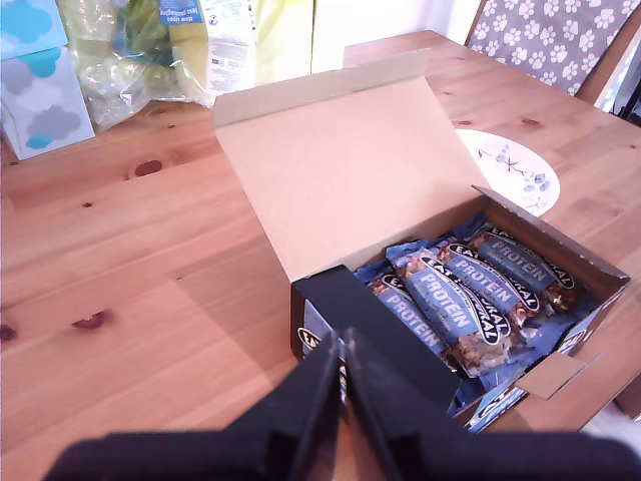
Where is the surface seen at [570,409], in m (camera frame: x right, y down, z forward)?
(0.201, 0.135, 0.376)

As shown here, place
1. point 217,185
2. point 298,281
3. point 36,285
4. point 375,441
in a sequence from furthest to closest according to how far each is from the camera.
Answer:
point 217,185
point 36,285
point 298,281
point 375,441

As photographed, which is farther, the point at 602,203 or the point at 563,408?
the point at 602,203

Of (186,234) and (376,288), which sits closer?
(376,288)

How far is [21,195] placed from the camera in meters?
0.522

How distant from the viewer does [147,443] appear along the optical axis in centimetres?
5.6

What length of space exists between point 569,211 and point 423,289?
31.6cm

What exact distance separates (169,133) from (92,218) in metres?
0.191

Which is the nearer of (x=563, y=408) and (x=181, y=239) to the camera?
(x=563, y=408)

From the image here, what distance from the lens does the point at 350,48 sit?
35.91 inches

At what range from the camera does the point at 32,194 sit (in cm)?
52.5

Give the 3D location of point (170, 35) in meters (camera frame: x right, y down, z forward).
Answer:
(-0.207, -0.278, 0.601)

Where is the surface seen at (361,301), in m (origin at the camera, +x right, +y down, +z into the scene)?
(0.025, 0.040, 0.332)

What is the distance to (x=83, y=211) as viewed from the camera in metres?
0.510

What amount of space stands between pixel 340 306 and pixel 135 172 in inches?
14.62

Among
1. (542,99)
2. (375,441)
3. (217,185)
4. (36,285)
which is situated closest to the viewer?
(375,441)

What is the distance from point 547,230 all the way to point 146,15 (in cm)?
53.9

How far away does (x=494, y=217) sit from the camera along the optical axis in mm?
446

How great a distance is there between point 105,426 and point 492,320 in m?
0.303

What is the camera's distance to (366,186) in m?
0.390

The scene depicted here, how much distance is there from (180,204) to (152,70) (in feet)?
0.781

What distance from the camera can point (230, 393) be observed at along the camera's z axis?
1.198ft

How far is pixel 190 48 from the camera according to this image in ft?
2.026
